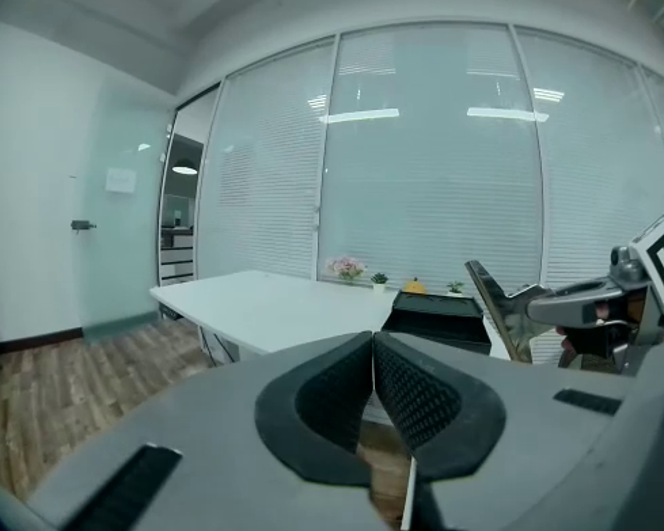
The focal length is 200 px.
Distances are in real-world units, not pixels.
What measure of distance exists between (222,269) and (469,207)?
1488 millimetres

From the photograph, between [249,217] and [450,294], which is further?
[249,217]

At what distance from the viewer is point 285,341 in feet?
1.565

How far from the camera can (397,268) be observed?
87.3cm

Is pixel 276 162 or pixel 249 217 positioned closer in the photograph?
pixel 276 162

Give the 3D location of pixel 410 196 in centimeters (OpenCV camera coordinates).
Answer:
(33.7, -29.8, 80.5)

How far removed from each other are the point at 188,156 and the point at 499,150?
268.6cm

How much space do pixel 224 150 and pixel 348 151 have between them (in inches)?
38.32

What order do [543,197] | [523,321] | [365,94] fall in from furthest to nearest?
[365,94] → [543,197] → [523,321]

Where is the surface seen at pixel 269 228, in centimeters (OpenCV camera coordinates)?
(-35.7, -20.2, 114.5)

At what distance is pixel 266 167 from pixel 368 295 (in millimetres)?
931

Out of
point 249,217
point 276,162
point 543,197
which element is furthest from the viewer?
point 249,217

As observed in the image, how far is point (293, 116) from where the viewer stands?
1020 millimetres

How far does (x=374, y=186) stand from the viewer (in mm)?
872

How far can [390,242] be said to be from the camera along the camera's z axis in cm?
87.2

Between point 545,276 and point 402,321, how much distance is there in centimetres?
68.5

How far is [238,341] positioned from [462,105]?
47.85 inches

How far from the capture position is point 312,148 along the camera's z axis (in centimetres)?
98.6

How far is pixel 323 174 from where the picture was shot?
974mm

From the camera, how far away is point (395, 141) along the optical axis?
80.0cm

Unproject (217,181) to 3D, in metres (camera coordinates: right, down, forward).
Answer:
(-0.828, -0.570, 1.320)

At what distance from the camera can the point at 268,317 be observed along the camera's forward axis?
59.9cm

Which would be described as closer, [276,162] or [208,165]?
[276,162]
